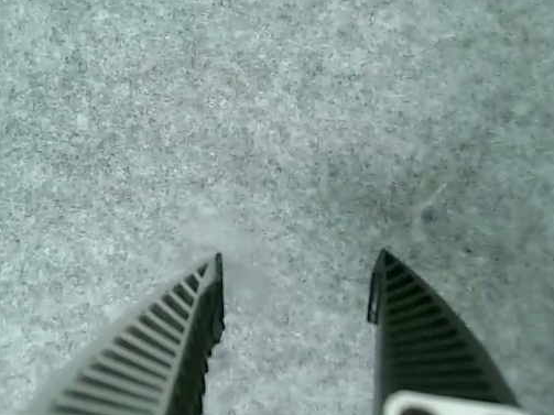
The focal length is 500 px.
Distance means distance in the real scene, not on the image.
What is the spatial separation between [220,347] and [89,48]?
0.126 metres

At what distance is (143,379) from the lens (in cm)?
8.6

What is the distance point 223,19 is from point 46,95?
7.6 centimetres

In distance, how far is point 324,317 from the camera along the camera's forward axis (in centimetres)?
19.1

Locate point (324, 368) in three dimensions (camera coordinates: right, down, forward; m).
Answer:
(0.018, 0.060, 0.192)

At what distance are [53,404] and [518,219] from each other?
172mm

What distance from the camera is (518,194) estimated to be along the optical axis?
0.630 feet

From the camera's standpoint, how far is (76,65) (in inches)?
7.62

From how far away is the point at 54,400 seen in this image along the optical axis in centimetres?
8.0

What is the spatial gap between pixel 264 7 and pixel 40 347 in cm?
15.8

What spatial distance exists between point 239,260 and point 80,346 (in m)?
0.071

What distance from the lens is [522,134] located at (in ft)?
0.623

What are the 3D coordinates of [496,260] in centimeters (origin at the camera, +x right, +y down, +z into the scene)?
(8.3, 2.0, 19.4)

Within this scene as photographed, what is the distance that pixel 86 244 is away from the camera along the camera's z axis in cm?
19.5

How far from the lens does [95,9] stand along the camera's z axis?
192 mm

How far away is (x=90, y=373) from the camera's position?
85 millimetres

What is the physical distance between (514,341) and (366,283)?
0.061 m

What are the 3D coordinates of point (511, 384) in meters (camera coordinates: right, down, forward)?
(0.090, 0.068, 0.197)
